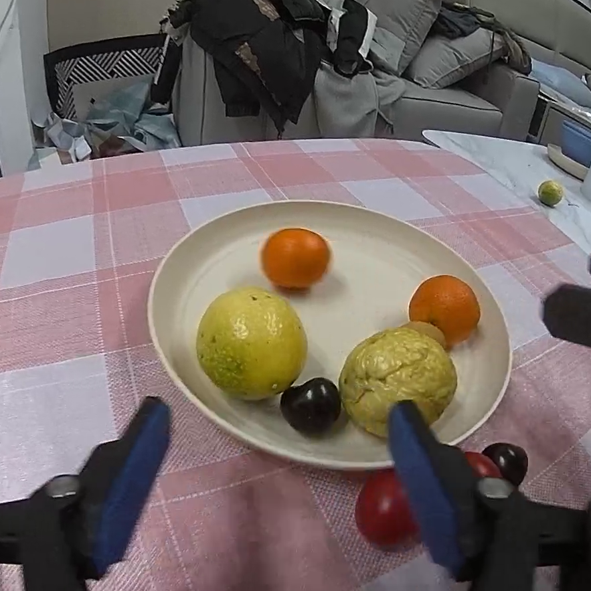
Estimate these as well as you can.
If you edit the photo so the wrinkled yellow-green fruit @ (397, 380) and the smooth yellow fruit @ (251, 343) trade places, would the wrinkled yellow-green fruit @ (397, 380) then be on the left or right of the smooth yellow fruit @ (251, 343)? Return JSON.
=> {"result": "left"}
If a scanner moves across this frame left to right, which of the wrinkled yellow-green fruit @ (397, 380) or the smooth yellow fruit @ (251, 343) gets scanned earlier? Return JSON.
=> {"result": "the smooth yellow fruit"}
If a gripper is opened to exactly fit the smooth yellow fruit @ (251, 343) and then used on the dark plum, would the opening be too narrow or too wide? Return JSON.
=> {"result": "too wide"}
